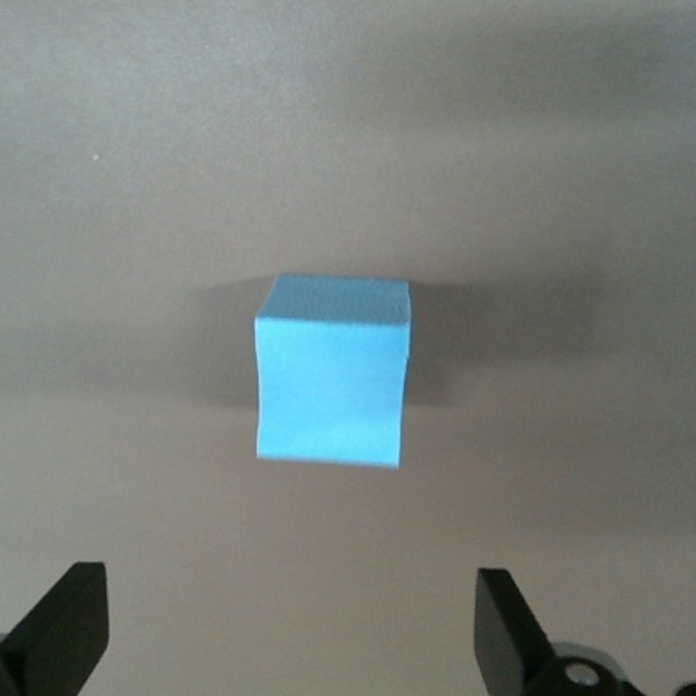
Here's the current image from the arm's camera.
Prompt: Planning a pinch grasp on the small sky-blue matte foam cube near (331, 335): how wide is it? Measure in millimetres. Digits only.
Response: 55

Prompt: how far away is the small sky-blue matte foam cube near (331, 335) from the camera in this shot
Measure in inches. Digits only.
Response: 9.2

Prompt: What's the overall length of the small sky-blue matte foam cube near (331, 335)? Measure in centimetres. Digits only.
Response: 7.9

